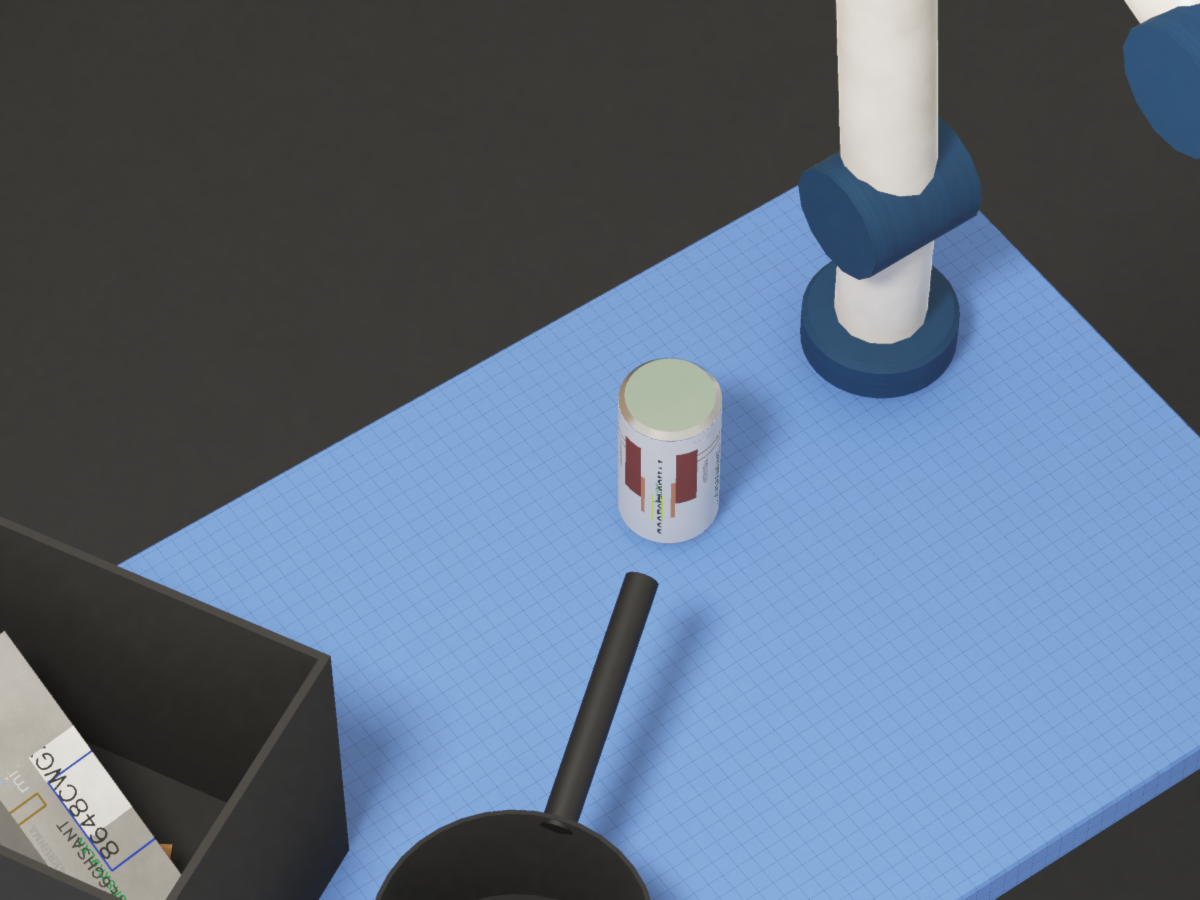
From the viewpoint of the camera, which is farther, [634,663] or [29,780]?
[634,663]

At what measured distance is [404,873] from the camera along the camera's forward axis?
8.644 feet

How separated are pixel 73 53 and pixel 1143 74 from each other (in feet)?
6.897

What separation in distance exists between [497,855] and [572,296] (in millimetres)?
1512

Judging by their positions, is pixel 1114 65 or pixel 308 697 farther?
pixel 1114 65

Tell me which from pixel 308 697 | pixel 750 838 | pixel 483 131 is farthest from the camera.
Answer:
pixel 483 131

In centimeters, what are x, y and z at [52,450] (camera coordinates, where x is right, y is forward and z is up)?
(-50.1, 403.6, 0.0)

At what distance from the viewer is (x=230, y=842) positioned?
8.260 feet

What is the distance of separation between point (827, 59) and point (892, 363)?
1432 mm

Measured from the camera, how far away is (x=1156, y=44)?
2360mm

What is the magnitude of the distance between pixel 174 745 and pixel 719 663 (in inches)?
13.97

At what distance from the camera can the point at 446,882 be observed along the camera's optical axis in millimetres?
2683

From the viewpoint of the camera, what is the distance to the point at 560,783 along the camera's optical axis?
2653 mm

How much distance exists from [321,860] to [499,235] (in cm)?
155.9

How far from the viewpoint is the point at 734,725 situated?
2.792 m

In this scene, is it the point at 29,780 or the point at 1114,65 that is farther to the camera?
the point at 1114,65

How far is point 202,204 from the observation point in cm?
420.6

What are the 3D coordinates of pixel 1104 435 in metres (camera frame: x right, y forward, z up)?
(0.335, 2.925, 0.010)

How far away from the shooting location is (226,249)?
4.174 meters

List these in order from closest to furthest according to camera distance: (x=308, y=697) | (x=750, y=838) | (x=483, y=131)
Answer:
(x=308, y=697)
(x=750, y=838)
(x=483, y=131)

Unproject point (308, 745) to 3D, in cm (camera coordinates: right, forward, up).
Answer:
(-17.1, 258.5, -17.3)

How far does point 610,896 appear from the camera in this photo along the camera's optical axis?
8.765 feet

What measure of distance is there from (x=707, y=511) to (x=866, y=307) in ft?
0.574
